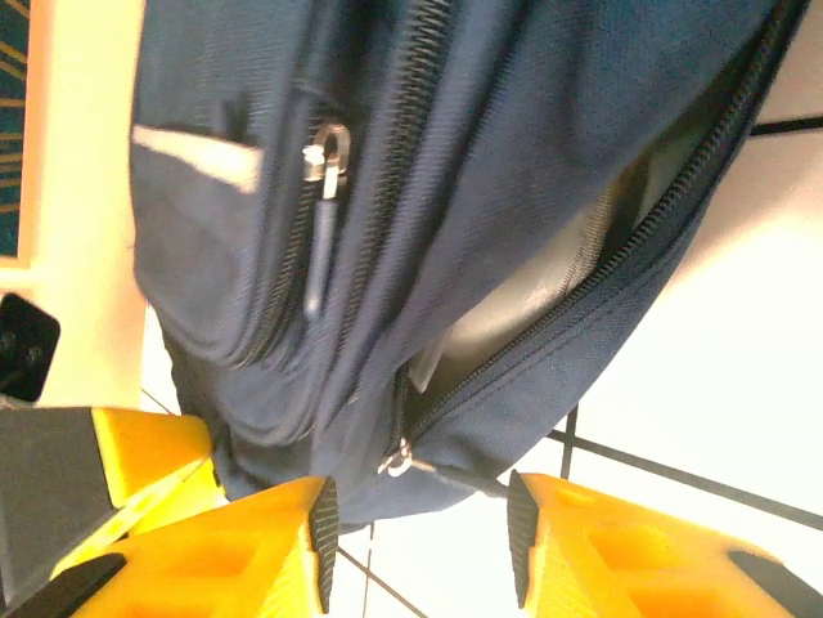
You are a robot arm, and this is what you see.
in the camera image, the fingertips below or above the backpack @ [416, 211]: below
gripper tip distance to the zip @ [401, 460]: 2.5 in
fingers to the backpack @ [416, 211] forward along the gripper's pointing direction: 1.1 in
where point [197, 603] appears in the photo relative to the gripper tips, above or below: below
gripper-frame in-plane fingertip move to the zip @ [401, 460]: left 0.2 in, down 1.5 in
